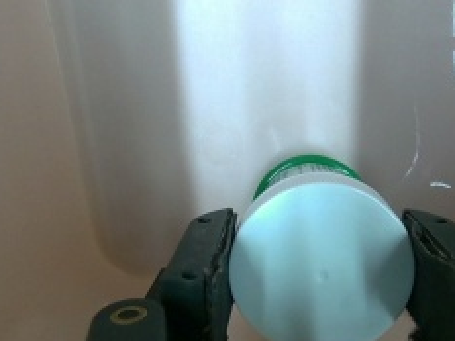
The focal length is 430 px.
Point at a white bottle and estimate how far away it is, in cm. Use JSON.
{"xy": [320, 275], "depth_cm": 8.1}
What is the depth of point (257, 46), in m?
0.13
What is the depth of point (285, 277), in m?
0.08
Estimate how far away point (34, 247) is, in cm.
14.9
